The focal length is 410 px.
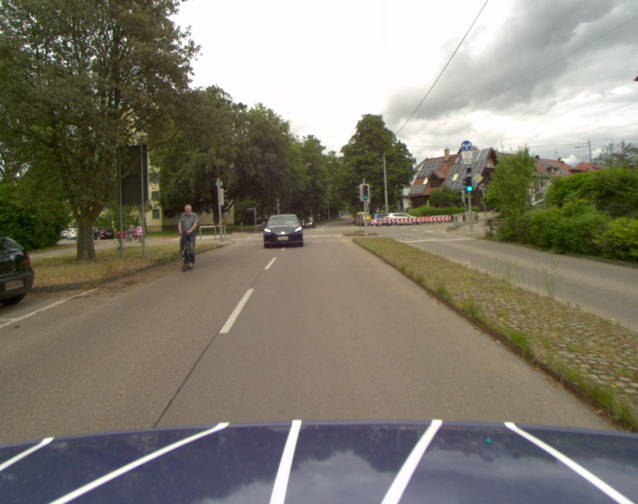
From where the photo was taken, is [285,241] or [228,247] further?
[228,247]

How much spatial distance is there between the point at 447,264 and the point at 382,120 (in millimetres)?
59242

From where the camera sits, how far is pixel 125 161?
10663mm

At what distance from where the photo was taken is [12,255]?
7.58 meters

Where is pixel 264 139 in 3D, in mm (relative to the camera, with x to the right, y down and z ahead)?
(-6468, -13278, 47419)

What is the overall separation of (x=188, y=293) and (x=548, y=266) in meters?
9.55

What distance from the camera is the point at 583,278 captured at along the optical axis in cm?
972

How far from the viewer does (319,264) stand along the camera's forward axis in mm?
13134

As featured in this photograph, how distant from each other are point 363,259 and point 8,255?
9915 millimetres

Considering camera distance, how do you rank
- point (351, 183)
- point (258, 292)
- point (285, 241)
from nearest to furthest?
point (258, 292), point (285, 241), point (351, 183)

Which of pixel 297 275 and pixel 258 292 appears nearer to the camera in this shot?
pixel 258 292

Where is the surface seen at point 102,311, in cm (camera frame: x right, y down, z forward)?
(-400, 107, 754)

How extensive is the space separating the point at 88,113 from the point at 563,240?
45.2ft

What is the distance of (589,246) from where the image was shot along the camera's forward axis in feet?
39.1

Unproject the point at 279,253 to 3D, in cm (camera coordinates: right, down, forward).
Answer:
(-161, 4, 1648)

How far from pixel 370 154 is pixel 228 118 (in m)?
55.6

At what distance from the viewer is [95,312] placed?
7532 mm

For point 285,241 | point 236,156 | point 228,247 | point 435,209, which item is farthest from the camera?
point 435,209

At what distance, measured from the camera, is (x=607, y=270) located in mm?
10893

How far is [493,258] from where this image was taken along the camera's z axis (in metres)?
13.7

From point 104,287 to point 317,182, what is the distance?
64.9m

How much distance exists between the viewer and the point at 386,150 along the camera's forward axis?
65.7 m
